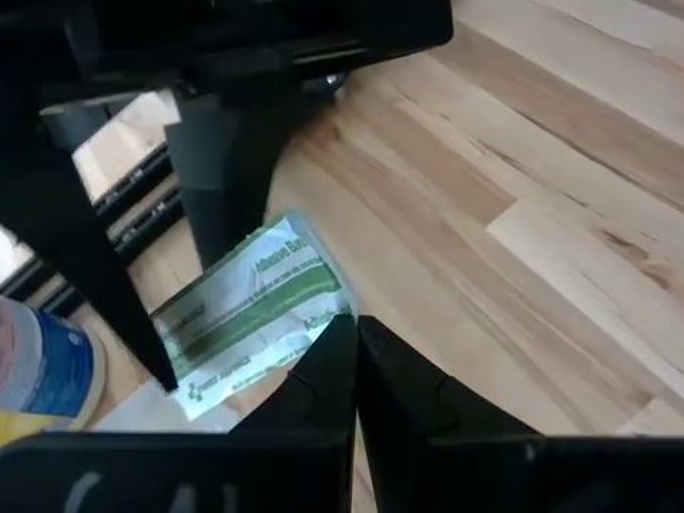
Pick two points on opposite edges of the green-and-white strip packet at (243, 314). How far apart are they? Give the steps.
Physical size ≈ 3.2 cm
Edges: (212, 266), (278, 366)
Apparent size = √((278 − 212)² + (366 − 266)²) = 120 px
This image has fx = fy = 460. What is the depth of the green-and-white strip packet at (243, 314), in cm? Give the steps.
Depth = focal length × physical size / apparent size = 460 × 3.2 / 120 = 12.3 cm
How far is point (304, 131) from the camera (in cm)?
42.2
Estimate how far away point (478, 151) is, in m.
0.35
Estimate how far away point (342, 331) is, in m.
0.09
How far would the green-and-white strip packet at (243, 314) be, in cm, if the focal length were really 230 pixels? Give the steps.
Depth = focal length × physical size / apparent size = 230 × 3.2 / 120 = 6.1 cm
